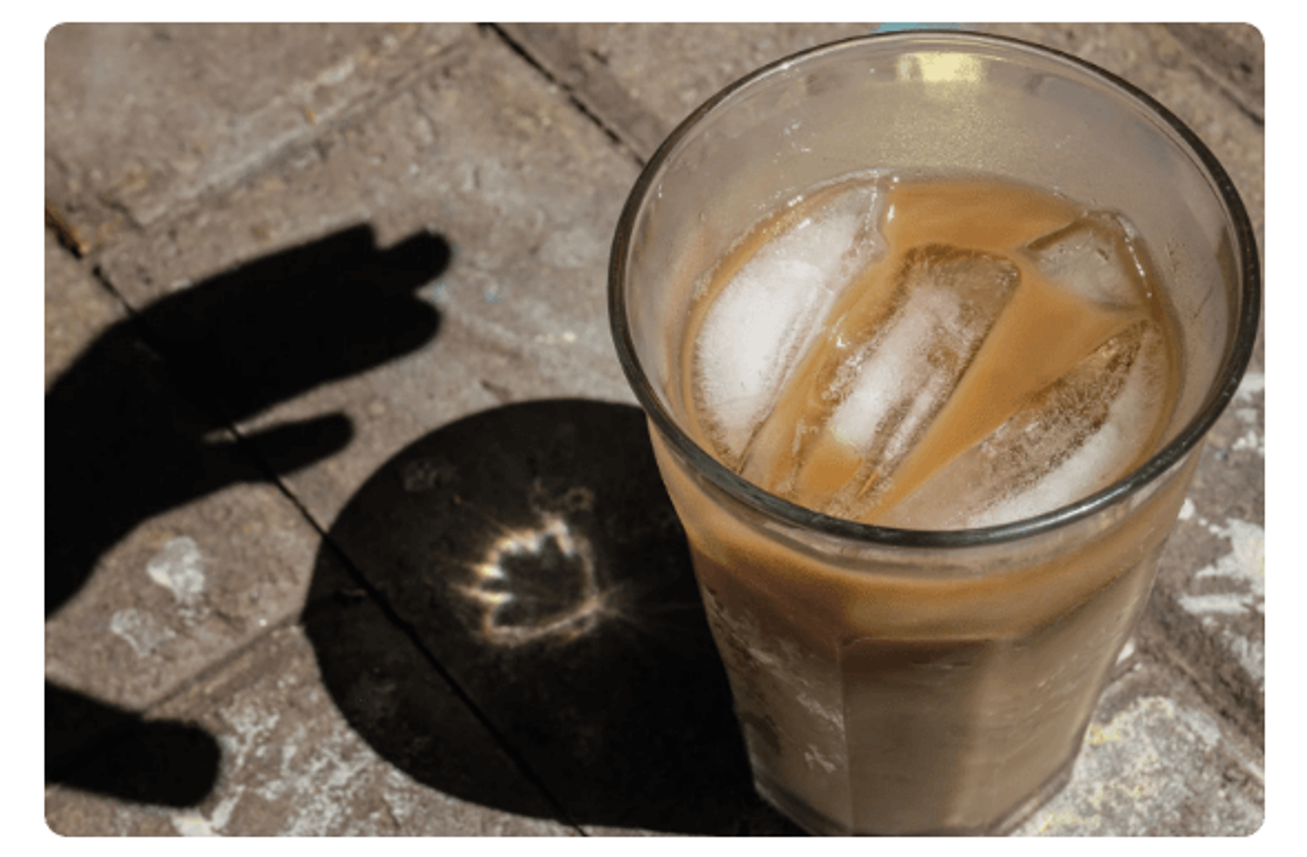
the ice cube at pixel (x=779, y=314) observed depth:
31.2cm.
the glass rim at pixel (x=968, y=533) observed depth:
26.3cm.
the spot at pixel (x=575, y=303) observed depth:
43.6cm.
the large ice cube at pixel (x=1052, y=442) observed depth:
29.1cm.
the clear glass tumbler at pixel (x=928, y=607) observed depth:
28.1cm.
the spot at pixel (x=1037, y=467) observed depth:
29.0cm.
